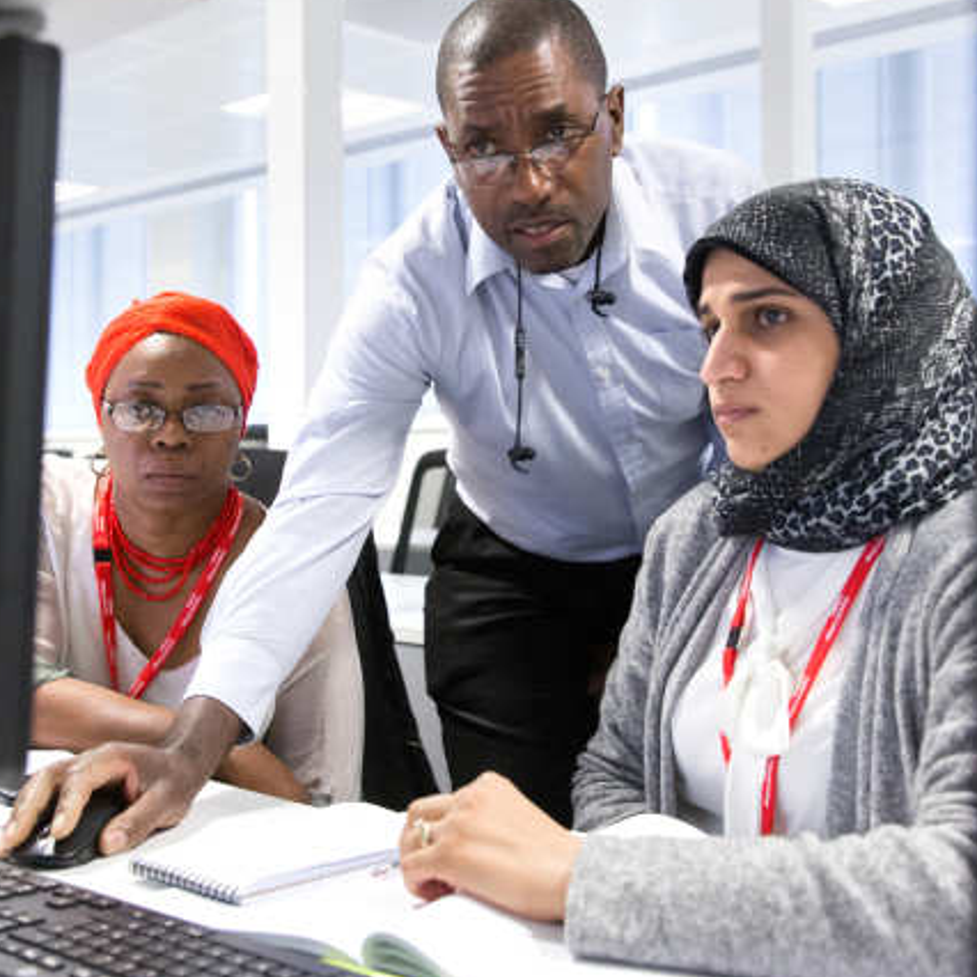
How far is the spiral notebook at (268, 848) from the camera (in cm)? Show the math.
Edge pixels: (149, 882), (400, 814)
True size ≈ 19.3 cm
Apparent size = √((400 - 149)² + (882 - 814)²) = 260 px
Focal length ≈ 1400 px
Depth = focal length × true size / apparent size = 1400 × 19.3 / 260 = 103.9 cm
